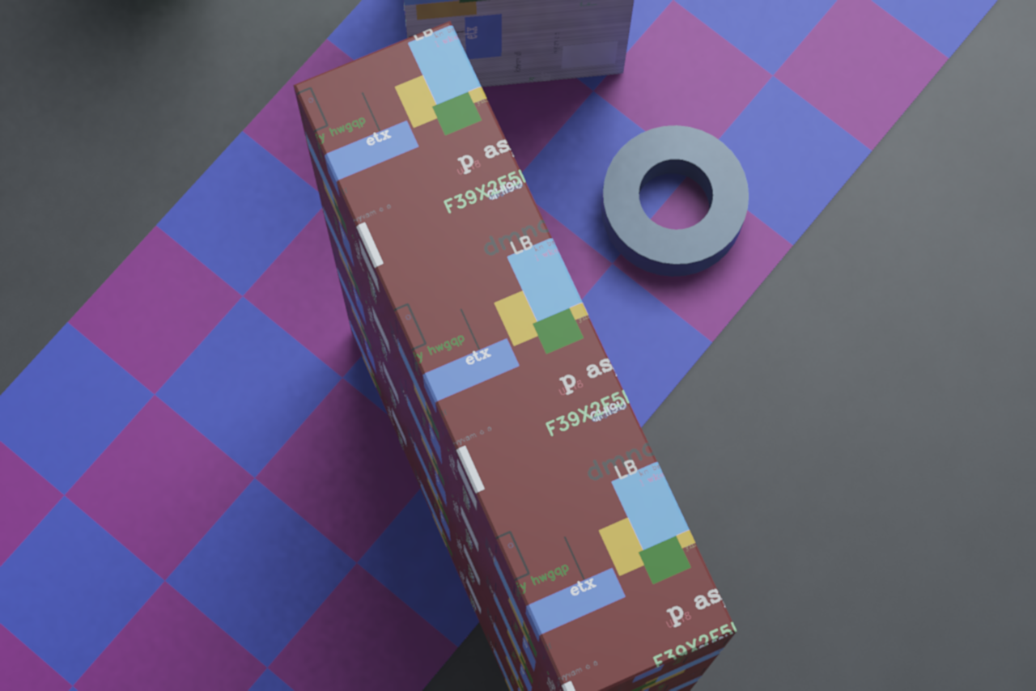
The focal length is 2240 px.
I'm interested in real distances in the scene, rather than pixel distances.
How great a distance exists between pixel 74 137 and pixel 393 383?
24.6 cm

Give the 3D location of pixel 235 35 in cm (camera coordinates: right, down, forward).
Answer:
(-12.6, -13.8, 99.8)

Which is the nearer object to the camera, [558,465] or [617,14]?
[558,465]

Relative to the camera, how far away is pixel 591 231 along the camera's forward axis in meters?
0.975

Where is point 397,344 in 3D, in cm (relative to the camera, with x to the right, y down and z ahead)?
(-3.8, 0.0, 71.1)

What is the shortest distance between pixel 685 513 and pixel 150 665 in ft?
0.759

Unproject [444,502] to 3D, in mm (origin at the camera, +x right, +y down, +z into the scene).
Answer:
(-27, 57, 818)

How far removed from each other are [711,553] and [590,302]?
12.0cm

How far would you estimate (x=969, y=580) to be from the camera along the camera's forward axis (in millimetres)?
939

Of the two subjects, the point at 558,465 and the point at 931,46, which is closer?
the point at 558,465

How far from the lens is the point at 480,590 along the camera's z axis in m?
0.831

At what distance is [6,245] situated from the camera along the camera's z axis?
0.972 m

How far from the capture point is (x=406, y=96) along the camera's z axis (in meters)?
0.683

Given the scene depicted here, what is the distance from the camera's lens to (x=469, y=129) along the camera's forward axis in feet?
2.232

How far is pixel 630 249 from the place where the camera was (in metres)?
0.957

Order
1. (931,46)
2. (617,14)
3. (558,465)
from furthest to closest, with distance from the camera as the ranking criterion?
1. (931,46)
2. (617,14)
3. (558,465)

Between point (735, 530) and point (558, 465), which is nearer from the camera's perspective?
point (558, 465)

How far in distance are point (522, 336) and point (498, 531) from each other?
0.193 feet

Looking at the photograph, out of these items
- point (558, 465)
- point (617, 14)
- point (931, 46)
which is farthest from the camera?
point (931, 46)

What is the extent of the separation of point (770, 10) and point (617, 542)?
1.374 ft

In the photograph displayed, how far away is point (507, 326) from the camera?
665 mm

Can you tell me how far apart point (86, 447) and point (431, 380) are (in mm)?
330

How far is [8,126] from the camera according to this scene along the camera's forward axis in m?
0.986
